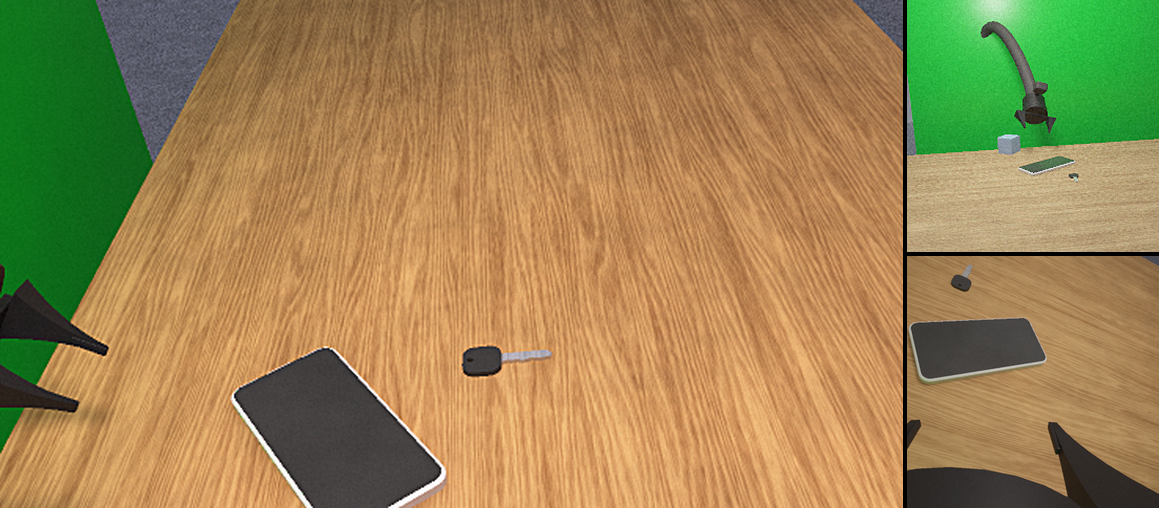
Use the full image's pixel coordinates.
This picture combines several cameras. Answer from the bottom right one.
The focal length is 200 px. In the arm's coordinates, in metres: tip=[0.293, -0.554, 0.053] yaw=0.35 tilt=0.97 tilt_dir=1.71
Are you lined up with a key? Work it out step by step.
Key: pixel (962, 280)
Spot straight below the gripper: (966, 445)
Offset right in the image ≈ -0.026 m
Offset up in the image ≈ 0.209 m
Image right, in the arm's axes = (cos(yaw), sin(yaw)) = (cos(0.35), sin(0.35)) = (0.939, 0.343)
Image up, in the arm's axes = (-sin(yaw), cos(yaw)) = (-0.343, 0.939)
Move = offset right · image right + offset up · image up = -0.026 · (0.939, 0.343) + 0.209 · (-0.343, 0.939) = (-0.096, 0.187) m
Goal = tip + move = (0.293, -0.554) + (-0.096, 0.187) = (0.197, -0.367) m
Distance to move = √((-0.096)² + 0.187²) = 0.210 m
Lined up (within 0.02 m)? 0.210 ≥ 0.02, so no
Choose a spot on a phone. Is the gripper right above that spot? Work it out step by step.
Phone: pixel (973, 348)
Spot straight below the gripper: (966, 445)
Offset right in the image ≈ -0.003 m
Offset up in the image ≈ 0.101 m
Image right, in the arm's axes = (cos(yaw), sin(yaw)) = (cos(0.35), sin(0.35)) = (0.939, 0.343)
Image up, in the arm's axes = (-sin(yaw), cos(yaw)) = (-0.343, 0.939)
Move = offset right · image right + offset up · image up = -0.003 · (0.939, 0.343) + 0.101 · (-0.343, 0.939) = (-0.037, 0.094) m
Goal = tip + move = (0.293, -0.554) + (-0.037, 0.094) = (0.256, -0.460) m
Distance to move = √((-0.037)² + 0.094²) = 0.101 m
Lined up (within 0.02 m)? 0.101 ≥ 0.02, so no
